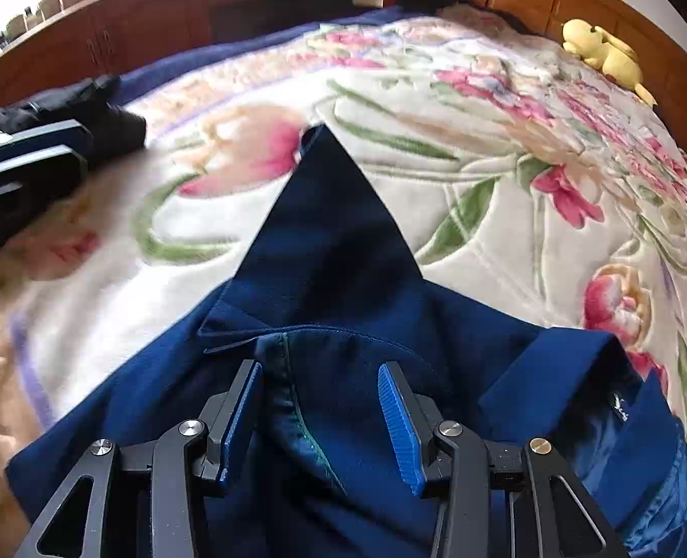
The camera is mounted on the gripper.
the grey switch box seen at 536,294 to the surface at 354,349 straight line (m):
Grey switch box not found.
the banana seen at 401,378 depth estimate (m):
Not visible.
the surface at 179,485 z distance from camera (m):
0.048
